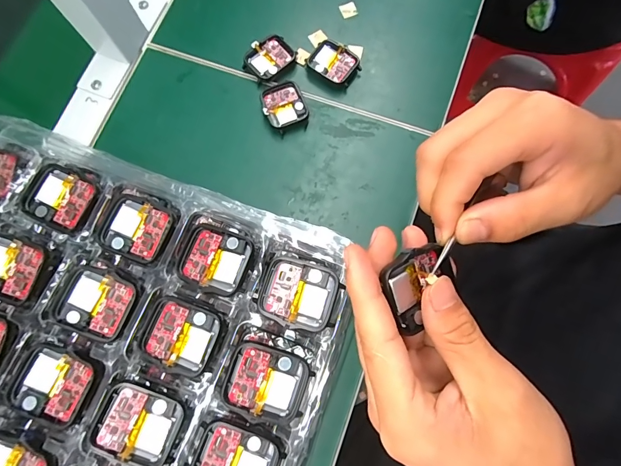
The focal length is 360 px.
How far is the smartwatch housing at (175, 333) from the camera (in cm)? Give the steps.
Endpoints: (203, 309), (172, 371)
Physical size: about 4.0 cm
Size in the image = sqrt((203 - 172)^2 + (371 - 309)^2) = 69 px
Distance = focal length * physical size / size in the image = 360 * 4.0 / 69 = 20.9 cm
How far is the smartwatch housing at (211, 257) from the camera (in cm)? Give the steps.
Endpoints: (229, 227), (204, 287)
Physical size: about 3.9 cm
Size in the image = sqrt((229 - 204)^2 + (287 - 227)^2) = 65 px
Distance = focal length * physical size / size in the image = 360 * 3.9 / 65 = 21.6 cm
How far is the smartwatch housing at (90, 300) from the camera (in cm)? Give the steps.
Endpoints: (64, 293), (126, 317)
Physical size: about 4.0 cm
Size in the image = sqrt((126 - 64)^2 + (317 - 293)^2) = 66 px
Distance = focal length * physical size / size in the image = 360 * 4.0 / 66 = 21.8 cm
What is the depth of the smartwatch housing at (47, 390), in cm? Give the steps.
Endpoints: (66, 353), (37, 416)
Physical size: about 4.0 cm
Size in the image = sqrt((66 - 37)^2 + (416 - 353)^2) = 69 px
Distance = focal length * physical size / size in the image = 360 * 4.0 / 69 = 20.9 cm
